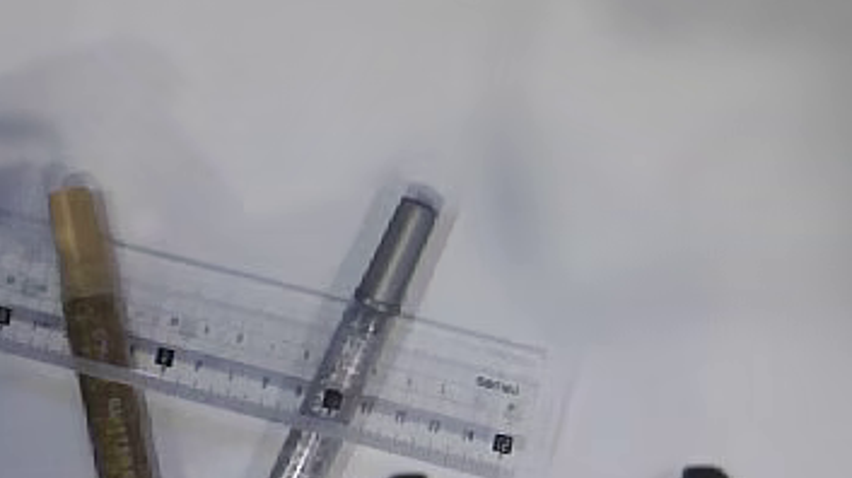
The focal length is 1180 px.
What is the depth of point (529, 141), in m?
0.342
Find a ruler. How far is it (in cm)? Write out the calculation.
Position in the image: (228, 339)
Opposite edges: (252, 413), (285, 284)
Size in pixels = sqrt((285 - 252)^2 + (413 - 284)^2) = 133 px
Physical size: about 3.9 cm
Depth = focal length * physical size / size in pixels = 1180 * 3.9 / 133 = 34.6 cm
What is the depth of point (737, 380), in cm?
33.6
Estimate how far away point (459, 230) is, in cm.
34.5
